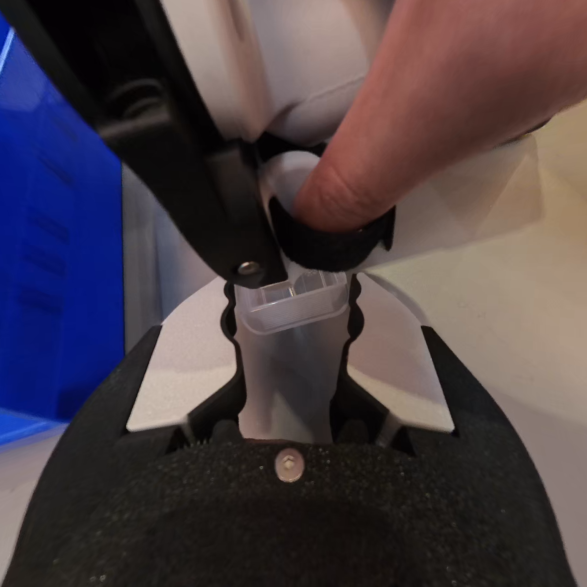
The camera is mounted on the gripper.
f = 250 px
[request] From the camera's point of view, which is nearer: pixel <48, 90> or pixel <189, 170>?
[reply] pixel <189, 170>
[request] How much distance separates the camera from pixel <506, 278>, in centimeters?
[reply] approximately 16.0 cm
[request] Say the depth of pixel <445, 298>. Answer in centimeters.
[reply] approximately 16.1 cm
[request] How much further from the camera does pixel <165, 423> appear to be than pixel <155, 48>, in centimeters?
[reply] approximately 2.7 cm
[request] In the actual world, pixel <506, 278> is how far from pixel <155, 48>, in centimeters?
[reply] approximately 20.3 cm
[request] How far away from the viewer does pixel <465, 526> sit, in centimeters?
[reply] approximately 4.1 cm
